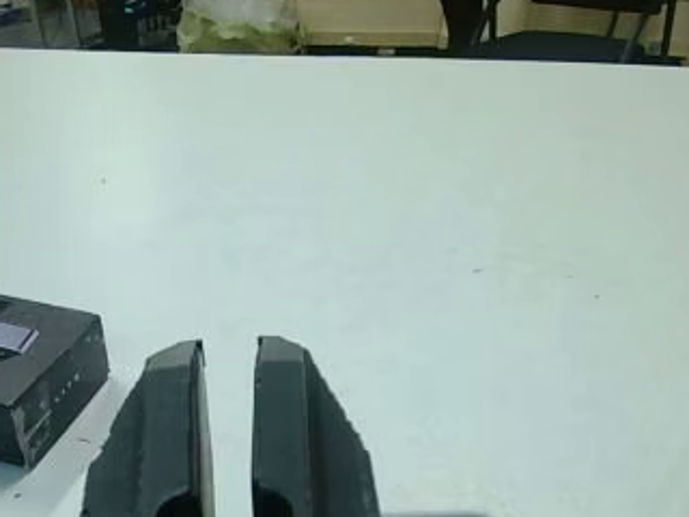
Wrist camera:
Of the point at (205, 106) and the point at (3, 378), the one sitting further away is the point at (205, 106).
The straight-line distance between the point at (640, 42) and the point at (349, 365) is two thousand three hundred ninety-five millimetres.
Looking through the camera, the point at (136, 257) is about three hundred six millimetres away.
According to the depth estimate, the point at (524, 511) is one hundred seventy-nine millimetres from the camera.
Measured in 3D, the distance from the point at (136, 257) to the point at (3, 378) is one hundred thirty-three millimetres.
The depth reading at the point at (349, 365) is two hundred thirty-six millimetres.
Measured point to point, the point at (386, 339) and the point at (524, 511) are ninety millimetres apart.
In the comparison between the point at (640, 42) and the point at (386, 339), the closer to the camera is the point at (386, 339).
